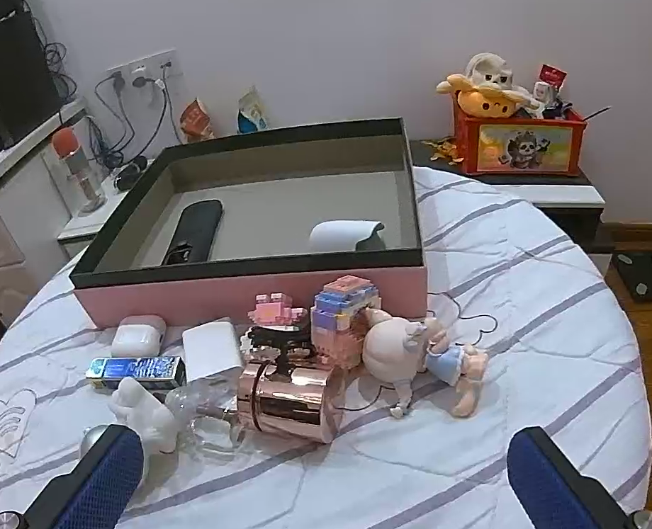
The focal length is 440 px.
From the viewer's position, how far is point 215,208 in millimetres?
445

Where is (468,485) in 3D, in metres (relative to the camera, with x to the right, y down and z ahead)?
(0.077, 0.117, 0.205)

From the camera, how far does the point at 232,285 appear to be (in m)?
0.305

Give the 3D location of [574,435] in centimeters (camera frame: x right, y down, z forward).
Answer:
(14.7, 9.7, 21.3)

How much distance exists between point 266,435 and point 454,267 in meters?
0.195

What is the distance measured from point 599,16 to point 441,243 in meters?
1.142

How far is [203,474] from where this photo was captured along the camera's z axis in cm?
23.3

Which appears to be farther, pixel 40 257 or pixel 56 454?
pixel 40 257

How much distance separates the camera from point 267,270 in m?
0.296

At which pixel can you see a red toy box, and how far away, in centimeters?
[525,144], 99.0 centimeters

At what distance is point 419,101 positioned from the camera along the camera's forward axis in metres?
1.195

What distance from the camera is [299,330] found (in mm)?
278

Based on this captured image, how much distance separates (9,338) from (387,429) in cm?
37.7

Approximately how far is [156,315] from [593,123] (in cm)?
137.0

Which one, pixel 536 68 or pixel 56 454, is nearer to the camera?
pixel 56 454

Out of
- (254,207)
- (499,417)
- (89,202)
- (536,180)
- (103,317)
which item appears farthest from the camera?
(89,202)

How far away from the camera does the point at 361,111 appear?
1.233 meters

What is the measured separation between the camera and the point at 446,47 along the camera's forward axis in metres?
1.082
